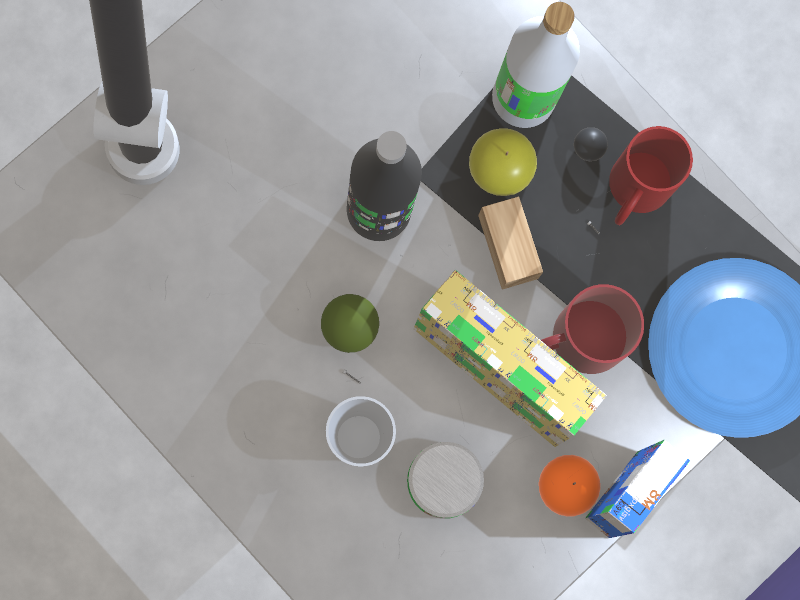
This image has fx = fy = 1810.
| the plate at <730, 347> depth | 210 centimeters |
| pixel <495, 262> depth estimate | 209 centimeters |
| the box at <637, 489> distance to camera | 191 centimeters |
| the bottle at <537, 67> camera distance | 193 centimeters |
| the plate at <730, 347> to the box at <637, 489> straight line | 27 centimeters |
